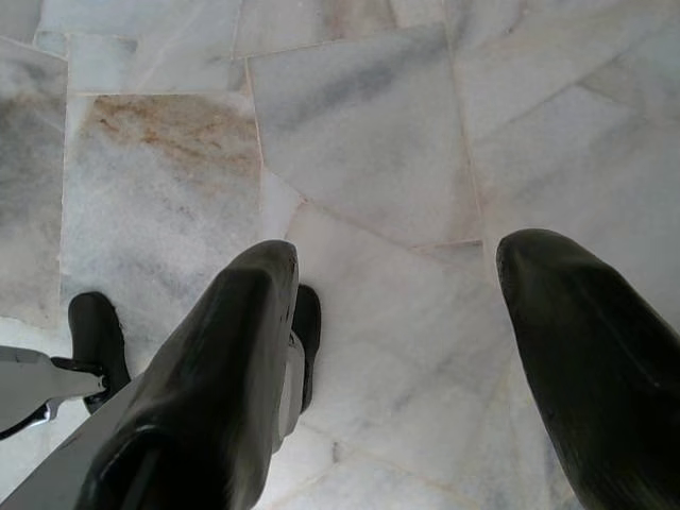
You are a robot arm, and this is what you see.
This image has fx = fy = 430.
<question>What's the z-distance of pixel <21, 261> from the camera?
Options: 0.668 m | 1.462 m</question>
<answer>0.668 m</answer>
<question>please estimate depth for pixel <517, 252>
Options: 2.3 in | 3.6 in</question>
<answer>3.6 in</answer>
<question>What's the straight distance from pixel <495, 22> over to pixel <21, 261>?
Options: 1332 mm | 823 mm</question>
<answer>823 mm</answer>
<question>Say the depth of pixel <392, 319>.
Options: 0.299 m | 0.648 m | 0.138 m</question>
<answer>0.648 m</answer>
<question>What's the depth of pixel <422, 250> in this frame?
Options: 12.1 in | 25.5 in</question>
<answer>25.5 in</answer>
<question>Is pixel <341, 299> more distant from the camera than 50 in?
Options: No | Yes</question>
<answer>No</answer>
